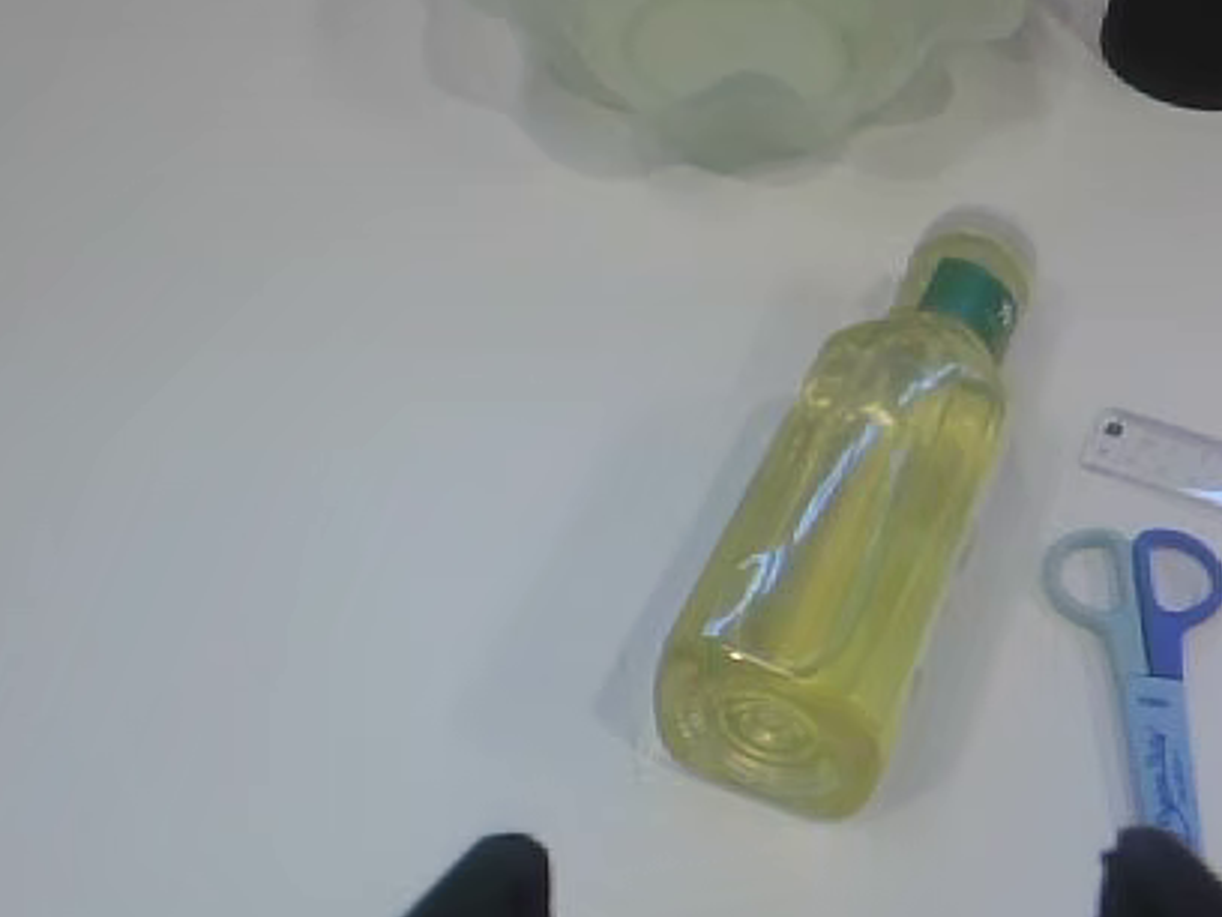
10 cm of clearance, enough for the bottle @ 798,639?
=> yes
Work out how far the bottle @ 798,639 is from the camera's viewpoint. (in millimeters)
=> about 353 mm
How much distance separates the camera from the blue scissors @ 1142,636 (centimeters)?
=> about 42.6 cm
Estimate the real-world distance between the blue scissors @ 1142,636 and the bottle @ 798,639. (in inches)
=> about 4.9 in
